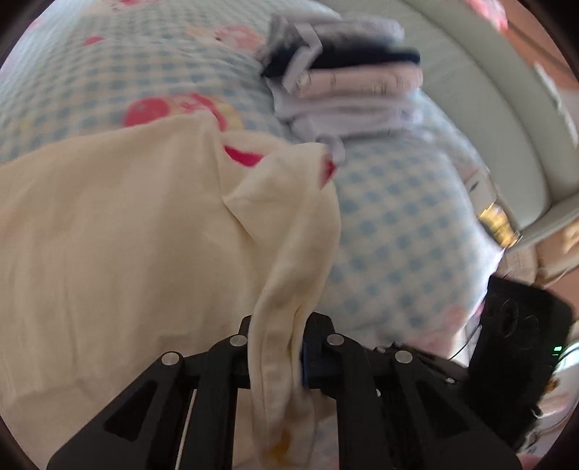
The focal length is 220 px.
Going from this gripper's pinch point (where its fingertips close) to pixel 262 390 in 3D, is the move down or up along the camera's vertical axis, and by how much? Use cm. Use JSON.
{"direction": "down", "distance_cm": 2.2}

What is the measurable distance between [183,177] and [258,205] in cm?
4.9

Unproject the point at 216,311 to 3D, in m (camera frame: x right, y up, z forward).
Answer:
(-0.036, -0.038, 0.107)

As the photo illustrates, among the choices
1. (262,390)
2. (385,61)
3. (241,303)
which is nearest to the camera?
(262,390)

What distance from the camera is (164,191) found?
0.111 m

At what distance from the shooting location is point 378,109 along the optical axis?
0.233 metres

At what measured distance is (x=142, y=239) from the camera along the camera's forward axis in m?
0.099

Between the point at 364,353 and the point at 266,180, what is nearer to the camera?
the point at 364,353

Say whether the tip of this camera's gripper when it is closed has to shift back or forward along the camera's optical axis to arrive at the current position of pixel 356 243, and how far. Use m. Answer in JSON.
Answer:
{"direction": "forward", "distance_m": 0.055}

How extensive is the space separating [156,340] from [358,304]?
0.467 ft

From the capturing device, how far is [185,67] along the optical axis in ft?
0.570

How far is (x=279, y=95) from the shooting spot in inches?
8.96

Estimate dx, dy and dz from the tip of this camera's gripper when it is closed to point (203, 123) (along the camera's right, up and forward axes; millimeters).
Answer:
(-59, 119, 9)

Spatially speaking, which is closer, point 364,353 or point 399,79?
point 364,353

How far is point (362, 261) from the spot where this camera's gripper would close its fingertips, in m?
0.084

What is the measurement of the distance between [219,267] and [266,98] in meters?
0.211

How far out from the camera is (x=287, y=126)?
0.231 meters

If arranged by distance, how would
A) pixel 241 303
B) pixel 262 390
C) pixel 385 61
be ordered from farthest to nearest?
1. pixel 385 61
2. pixel 241 303
3. pixel 262 390

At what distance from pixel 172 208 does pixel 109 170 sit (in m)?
0.056

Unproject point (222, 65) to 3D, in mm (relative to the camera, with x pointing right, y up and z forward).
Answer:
(-76, 212, 202)

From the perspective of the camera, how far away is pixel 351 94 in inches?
8.56

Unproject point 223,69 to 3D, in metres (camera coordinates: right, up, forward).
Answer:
(-0.074, 0.202, 0.200)

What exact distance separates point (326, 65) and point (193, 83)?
0.146m

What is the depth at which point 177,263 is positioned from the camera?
0.104 meters

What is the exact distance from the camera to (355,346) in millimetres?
72

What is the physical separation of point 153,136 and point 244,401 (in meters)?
0.172

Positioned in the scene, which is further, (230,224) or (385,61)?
(385,61)
